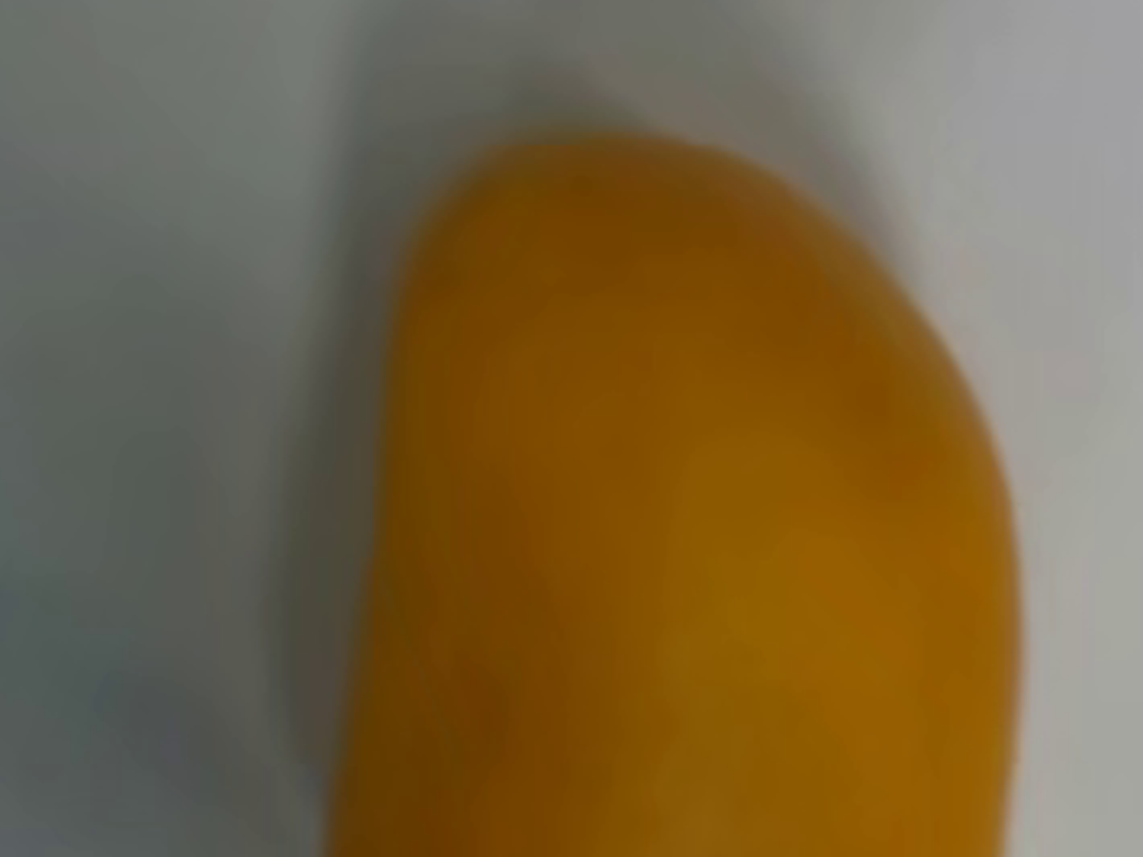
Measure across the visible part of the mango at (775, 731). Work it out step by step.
True size ≈ 6.0 cm
Opposite edges: (356, 679), (1008, 760)
Size in pixels = sqrt((1008 - 356)^2 + (760 - 679)^2) = 657 px
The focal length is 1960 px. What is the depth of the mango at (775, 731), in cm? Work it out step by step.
Distance = focal length * true size / size in pixels = 1960 * 6.0 / 657 = 17.9 cm
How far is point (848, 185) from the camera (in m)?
0.21
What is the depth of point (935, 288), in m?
0.21
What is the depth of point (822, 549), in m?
0.16
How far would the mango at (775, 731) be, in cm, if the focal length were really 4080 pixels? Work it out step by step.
Distance = focal length * true size / size in pixels = 4080 * 6.0 / 657 = 37.3 cm
